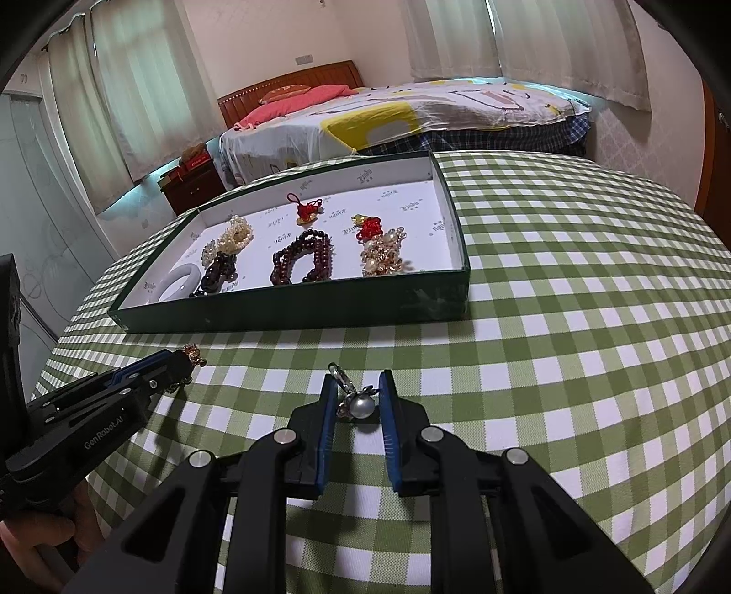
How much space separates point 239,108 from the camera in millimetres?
1736

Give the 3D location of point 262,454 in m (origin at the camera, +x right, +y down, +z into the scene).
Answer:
(-0.025, 0.039, 0.067)

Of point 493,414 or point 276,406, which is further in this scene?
point 276,406

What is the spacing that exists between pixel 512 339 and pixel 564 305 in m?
0.045

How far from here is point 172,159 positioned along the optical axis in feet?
5.476

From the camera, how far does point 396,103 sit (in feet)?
1.551

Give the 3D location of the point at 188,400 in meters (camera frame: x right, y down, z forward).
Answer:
(-0.108, 0.056, 0.150)

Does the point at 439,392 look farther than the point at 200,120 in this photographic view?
No

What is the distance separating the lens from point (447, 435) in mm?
74

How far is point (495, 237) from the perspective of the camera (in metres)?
0.186

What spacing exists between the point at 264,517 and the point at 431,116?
0.698 metres

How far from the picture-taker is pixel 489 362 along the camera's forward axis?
123 mm

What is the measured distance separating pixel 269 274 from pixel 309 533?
18.7 cm

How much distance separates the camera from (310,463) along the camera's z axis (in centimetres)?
6.9

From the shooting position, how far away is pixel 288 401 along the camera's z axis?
0.447ft

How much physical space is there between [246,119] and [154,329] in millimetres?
2171

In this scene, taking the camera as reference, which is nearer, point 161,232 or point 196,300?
point 196,300

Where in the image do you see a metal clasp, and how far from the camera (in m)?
(359,405), 0.117 m
